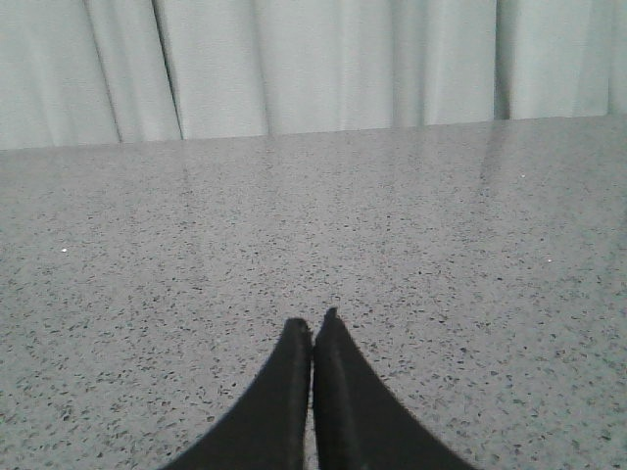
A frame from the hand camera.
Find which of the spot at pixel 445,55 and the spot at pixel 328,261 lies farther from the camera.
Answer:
spot at pixel 445,55
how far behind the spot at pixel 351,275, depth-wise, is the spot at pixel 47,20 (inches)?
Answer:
8.5
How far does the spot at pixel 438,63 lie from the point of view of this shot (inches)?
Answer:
22.7
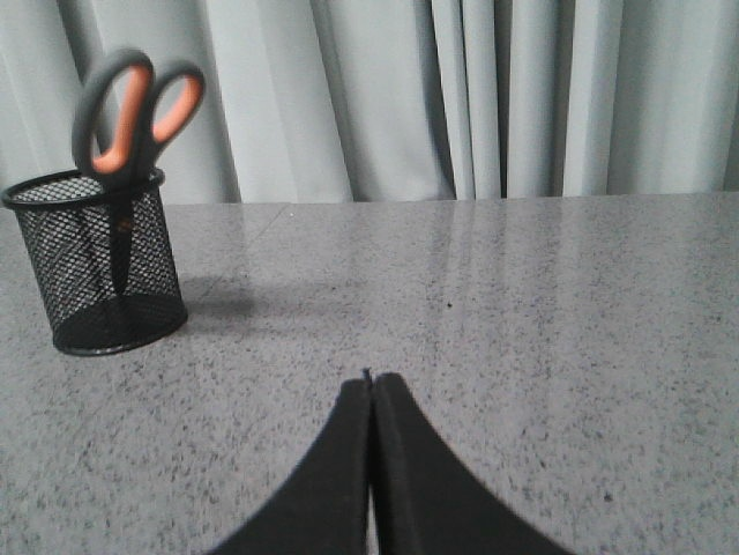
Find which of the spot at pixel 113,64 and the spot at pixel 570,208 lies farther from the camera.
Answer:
spot at pixel 570,208
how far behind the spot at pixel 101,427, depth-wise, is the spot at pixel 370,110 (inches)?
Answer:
13.8
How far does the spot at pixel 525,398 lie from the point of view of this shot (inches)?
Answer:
11.0
